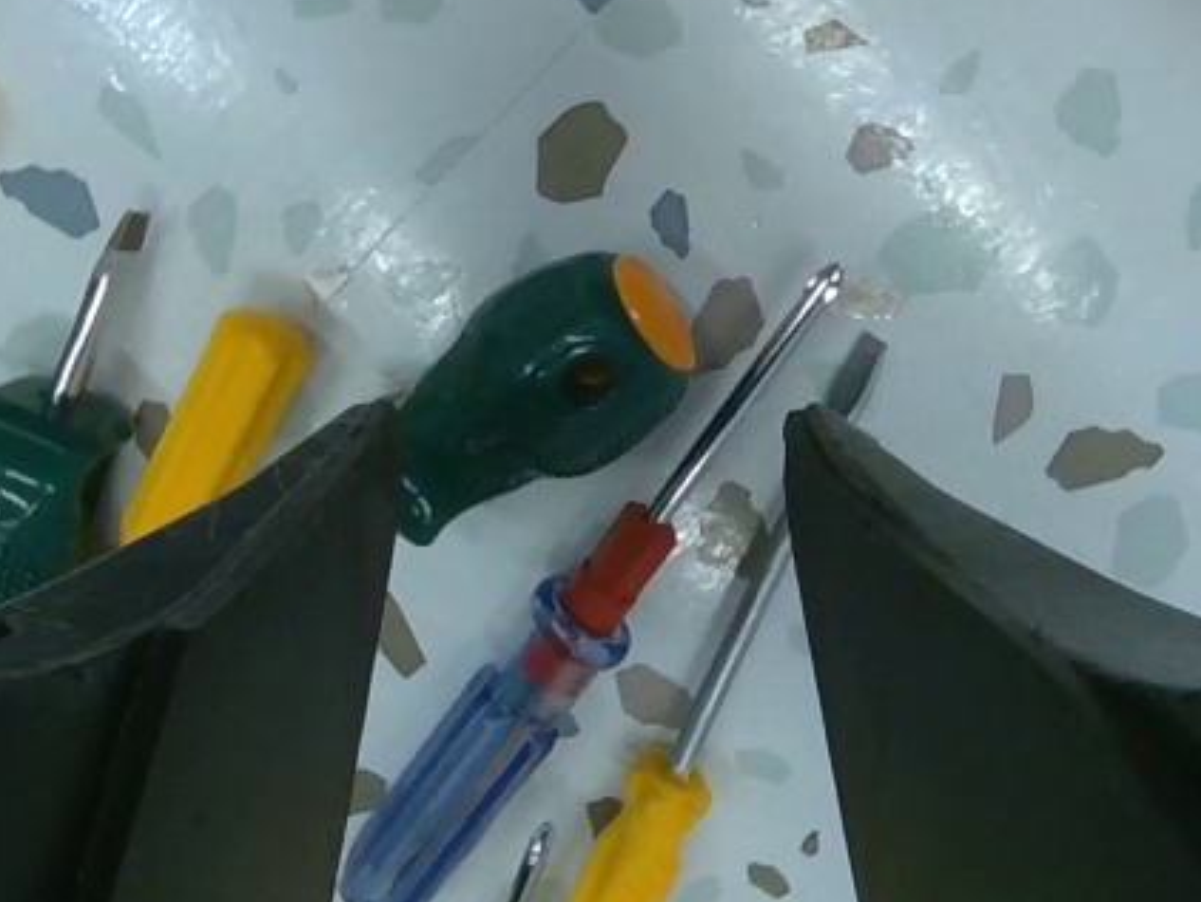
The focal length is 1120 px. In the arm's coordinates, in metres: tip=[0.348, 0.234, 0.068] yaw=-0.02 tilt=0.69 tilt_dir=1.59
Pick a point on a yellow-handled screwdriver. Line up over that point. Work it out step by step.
Yellow-handled screwdriver: at (636, 863)
Where the gripper would land: (594, 376)
Error right in the image ≈ 0.007 m
Error up in the image ≈ -0.104 m
Image right, in the arm's axes = (cos(yaw), sin(yaw)) = (cos(-0.02), sin(-0.02)) = (1.000, -0.020)
Image up, in the arm's axes = (-sin(yaw), cos(yaw)) = (0.020, 1.000)
Move = error right × image right + error up × image up = 0.007 × (1.000, -0.020) + (-0.104) × (0.020, 1.000) = (0.005, -0.104) m
Goal = tip + move = (0.348, 0.234) + (0.005, -0.104) = (0.353, 0.130) m
Distance to move = √(0.005² + (-0.104)²) = 0.104 m
Lined up before the move (within 0.02 m)? 0.104 ≥ 0.02, so no
